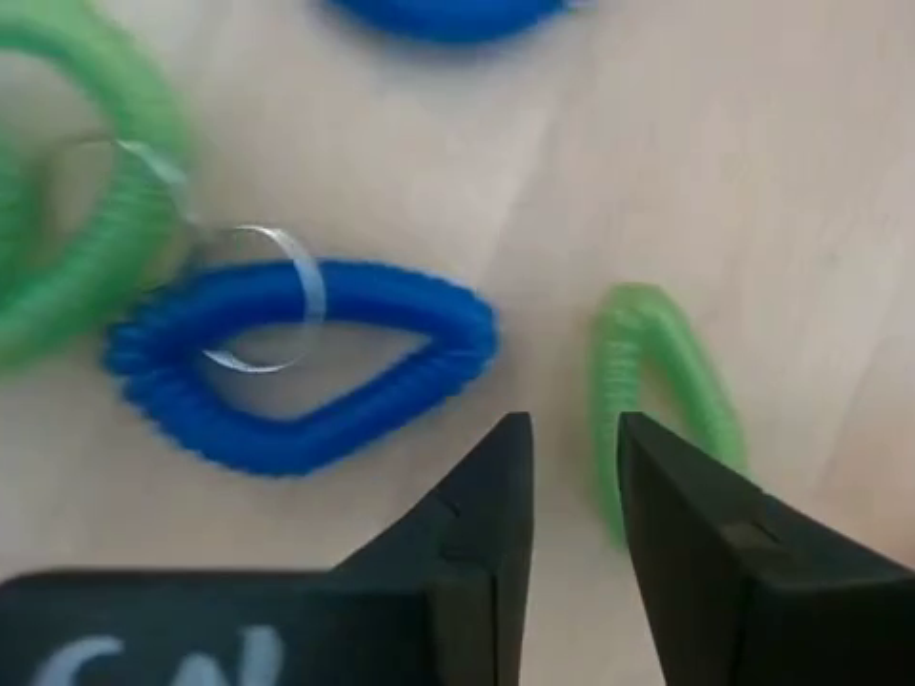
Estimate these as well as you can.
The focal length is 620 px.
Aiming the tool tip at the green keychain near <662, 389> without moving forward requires twenty-three millimetres to the right and zero millimetres up.
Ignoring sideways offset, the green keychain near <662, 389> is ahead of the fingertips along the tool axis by twenty-five millimetres.
